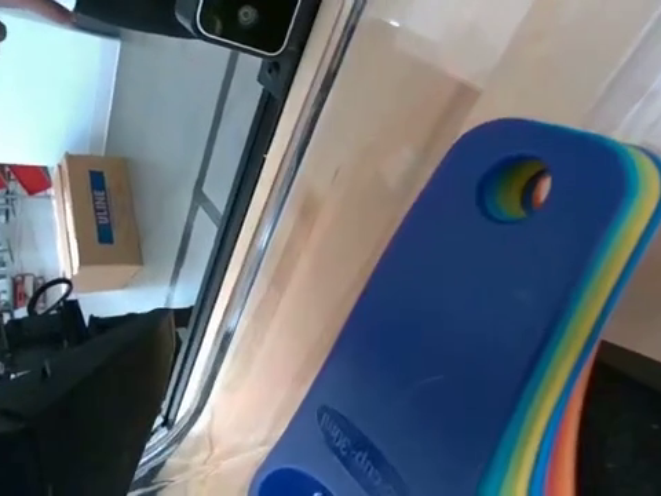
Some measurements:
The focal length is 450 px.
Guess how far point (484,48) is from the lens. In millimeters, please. about 146 mm
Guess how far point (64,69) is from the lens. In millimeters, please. about 3101 mm
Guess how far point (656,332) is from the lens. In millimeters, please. about 116 mm
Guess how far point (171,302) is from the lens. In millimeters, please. about 2577 mm
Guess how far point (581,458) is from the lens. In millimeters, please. about 82 mm
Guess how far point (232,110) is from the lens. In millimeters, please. about 1987 mm
